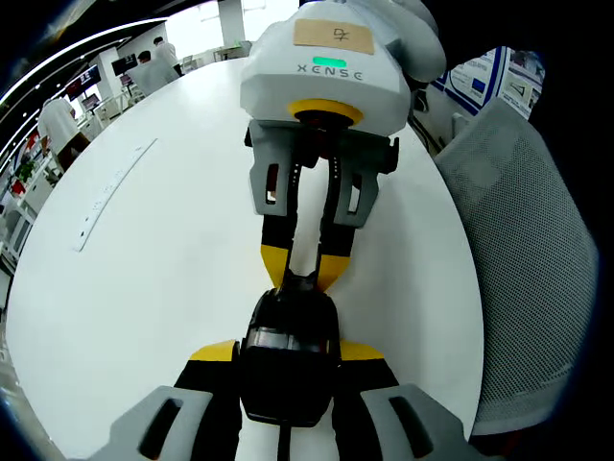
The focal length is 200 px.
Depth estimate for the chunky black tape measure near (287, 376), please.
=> 2.8 inches.
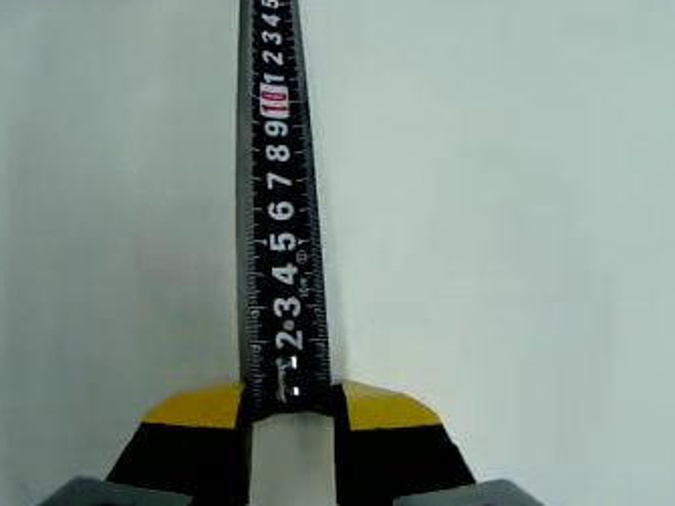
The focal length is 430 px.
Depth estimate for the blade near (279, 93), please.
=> 5.5 inches.
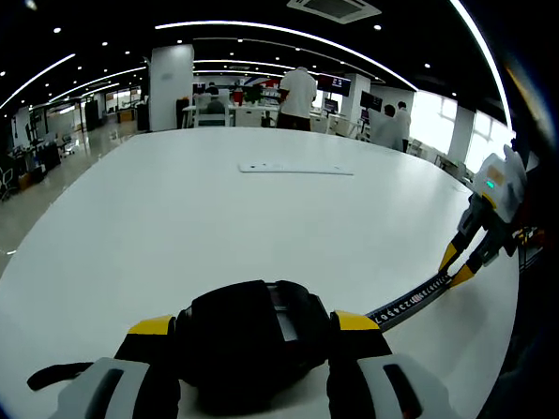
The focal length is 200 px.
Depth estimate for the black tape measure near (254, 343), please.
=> 2.4 inches.
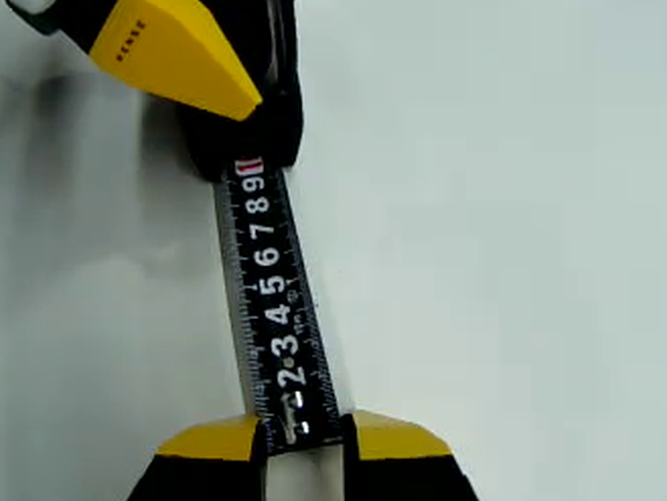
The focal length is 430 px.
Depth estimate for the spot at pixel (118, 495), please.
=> 4.4 inches.
